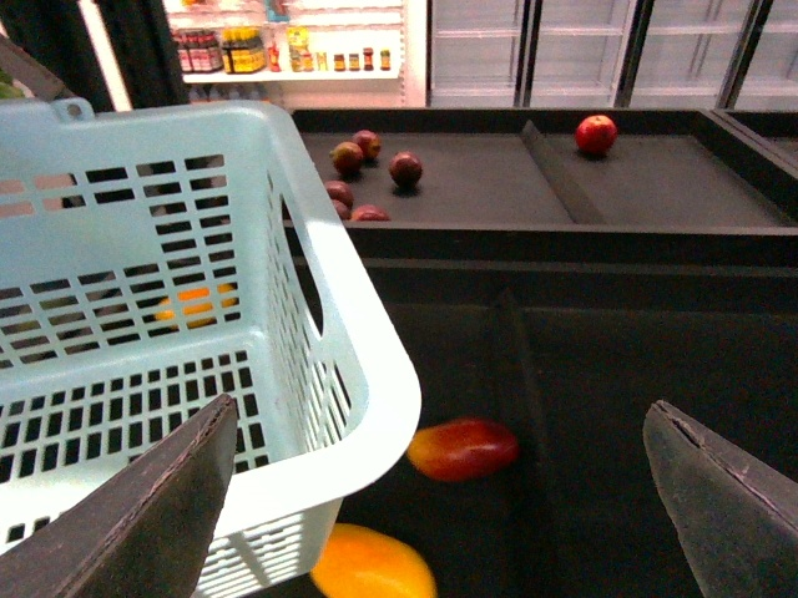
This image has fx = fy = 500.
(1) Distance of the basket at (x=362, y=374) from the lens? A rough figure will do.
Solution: 0.18 m
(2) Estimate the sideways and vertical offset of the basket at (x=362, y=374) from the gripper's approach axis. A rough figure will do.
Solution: 0.02 m to the left, then 0.04 m down
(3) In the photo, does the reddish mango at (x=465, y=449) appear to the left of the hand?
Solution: no
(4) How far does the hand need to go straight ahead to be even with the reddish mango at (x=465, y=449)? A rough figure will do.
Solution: 0.28 m
